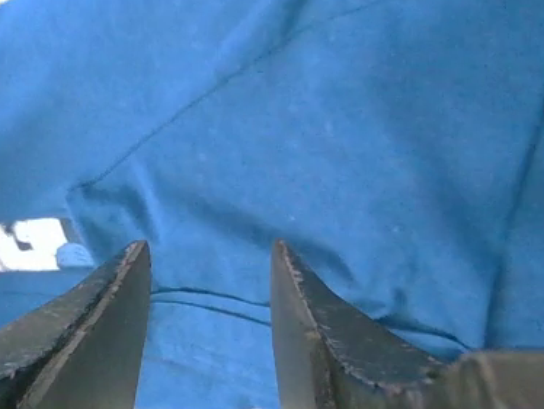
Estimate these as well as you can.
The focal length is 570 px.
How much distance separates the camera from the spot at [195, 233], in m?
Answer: approximately 0.262 m
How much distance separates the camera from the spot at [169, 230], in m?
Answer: approximately 0.269 m
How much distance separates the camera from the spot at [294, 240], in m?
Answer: approximately 0.243 m
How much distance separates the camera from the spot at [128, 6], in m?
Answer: approximately 0.253 m
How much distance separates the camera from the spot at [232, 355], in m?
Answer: approximately 0.269 m
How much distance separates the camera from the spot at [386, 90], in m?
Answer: approximately 0.215 m
